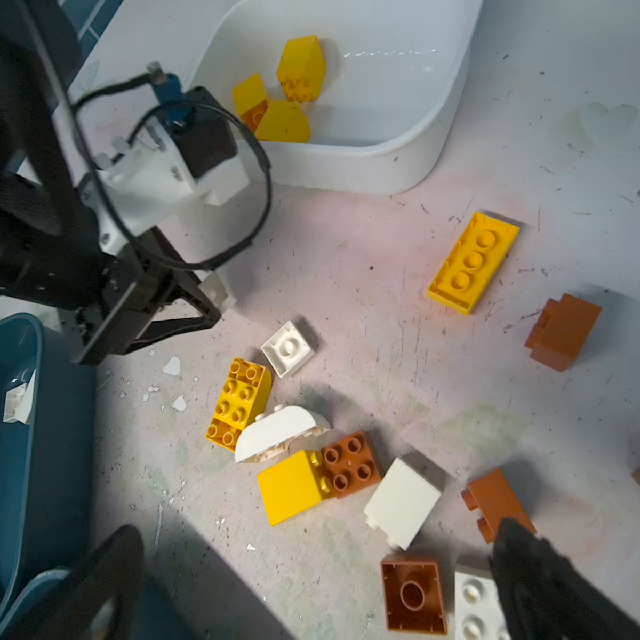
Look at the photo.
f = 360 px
Prompt: Suppose the yellow lego at x=471, y=265 is slid to the right in the camera's view while the gripper stays still. Relative to the gripper, is the yellow lego at x=471, y=265 moving toward it or away from it?
Response: away from it

Prompt: Suppose the image is mirrored across its vertical midline. Is the yellow lego at x=471, y=265 then right or left of centre?
Response: left

